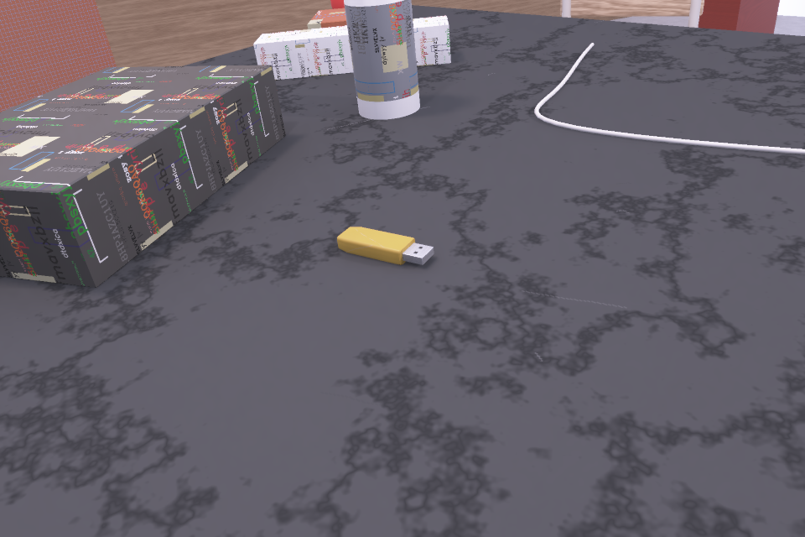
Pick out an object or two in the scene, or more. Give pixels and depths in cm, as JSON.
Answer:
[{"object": "plug", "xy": [383, 246], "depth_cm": 33.7}]

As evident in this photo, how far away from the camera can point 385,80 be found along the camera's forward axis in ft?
1.70

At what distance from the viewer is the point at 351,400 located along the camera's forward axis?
0.25m

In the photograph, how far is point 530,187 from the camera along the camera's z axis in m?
0.40

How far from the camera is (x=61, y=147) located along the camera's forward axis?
0.38 m

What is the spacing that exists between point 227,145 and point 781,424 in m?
0.36

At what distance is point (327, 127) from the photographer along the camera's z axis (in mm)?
533

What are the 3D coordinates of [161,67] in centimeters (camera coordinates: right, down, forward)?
(-19.3, -16.1, 52.2)

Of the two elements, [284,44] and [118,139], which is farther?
[284,44]

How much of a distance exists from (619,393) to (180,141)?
29.7cm

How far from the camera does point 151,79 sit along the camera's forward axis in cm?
49.2

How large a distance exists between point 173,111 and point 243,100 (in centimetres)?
6.1

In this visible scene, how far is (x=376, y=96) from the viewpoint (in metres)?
0.53

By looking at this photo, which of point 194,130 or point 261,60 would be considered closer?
point 194,130

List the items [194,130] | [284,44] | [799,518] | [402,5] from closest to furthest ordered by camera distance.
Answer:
1. [799,518]
2. [194,130]
3. [402,5]
4. [284,44]

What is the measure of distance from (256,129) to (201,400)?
269mm

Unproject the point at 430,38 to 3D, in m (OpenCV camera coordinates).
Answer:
(0.028, -0.229, 0.648)

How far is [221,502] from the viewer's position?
0.22 m
